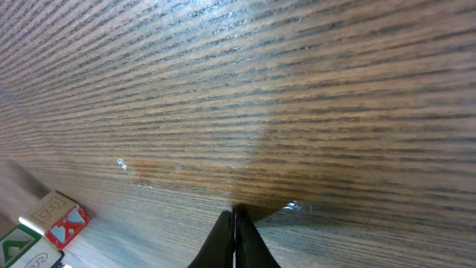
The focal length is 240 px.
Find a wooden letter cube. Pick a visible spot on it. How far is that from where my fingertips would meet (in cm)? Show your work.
Where the fingertips would meet: pixel (235, 222), depth: about 9.5 cm
Wooden letter cube: pixel (56, 218), depth: about 18.7 cm
Forward = object depth - fingertip depth = 18.7 - 9.5 = 9.2 cm
Right of the fingertips: about -14.0 cm
Down from the fingertips: about 3.2 cm
Straight-line distance = sqrt(forward^2 + right^2 + down^2) = sqrt(9.2^2 + (-14.0)^2 + 3.2^2) = 17.1 cm
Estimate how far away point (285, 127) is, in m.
0.061
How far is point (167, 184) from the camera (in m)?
0.108
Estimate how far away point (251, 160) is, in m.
0.074
